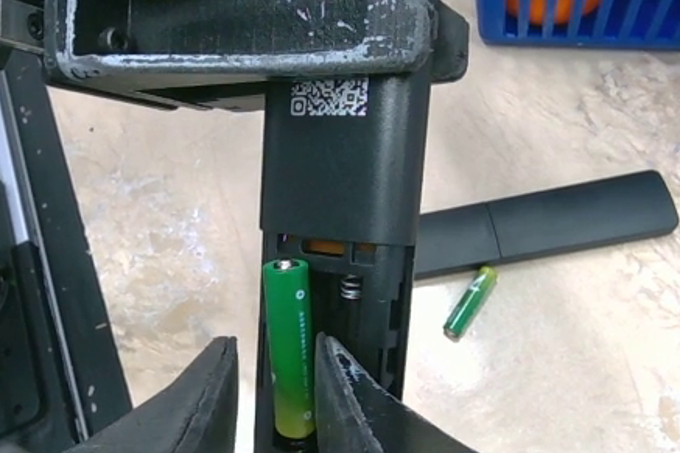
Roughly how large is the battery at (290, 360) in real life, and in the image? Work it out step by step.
True size ≈ 4.3 cm
Edge pixels: (285, 259), (295, 439)
Size in the image = √((295 − 285)² + (439 − 259)²) = 180 px
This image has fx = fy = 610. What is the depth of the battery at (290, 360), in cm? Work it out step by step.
Depth = focal length × true size ÷ size in the image = 610 × 4.3 ÷ 180 = 14.6 cm
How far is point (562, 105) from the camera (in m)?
0.38
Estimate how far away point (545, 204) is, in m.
0.34
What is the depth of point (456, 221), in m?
0.35
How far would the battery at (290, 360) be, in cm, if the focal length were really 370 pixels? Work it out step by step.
Depth = focal length × true size ÷ size in the image = 370 × 4.3 ÷ 180 = 8.8 cm
